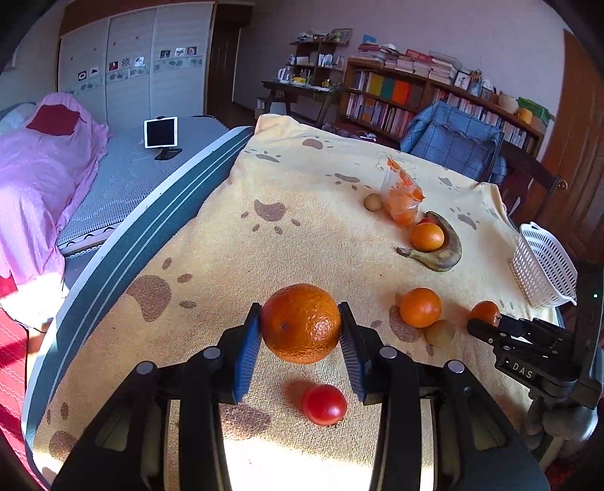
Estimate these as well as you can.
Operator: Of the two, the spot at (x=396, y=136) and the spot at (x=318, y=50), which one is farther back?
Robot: the spot at (x=318, y=50)
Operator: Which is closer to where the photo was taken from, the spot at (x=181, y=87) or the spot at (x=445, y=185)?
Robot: the spot at (x=445, y=185)
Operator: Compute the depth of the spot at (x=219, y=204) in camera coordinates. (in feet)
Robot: approx. 0.9 ft
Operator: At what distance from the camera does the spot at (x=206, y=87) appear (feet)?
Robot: approx. 8.6 ft
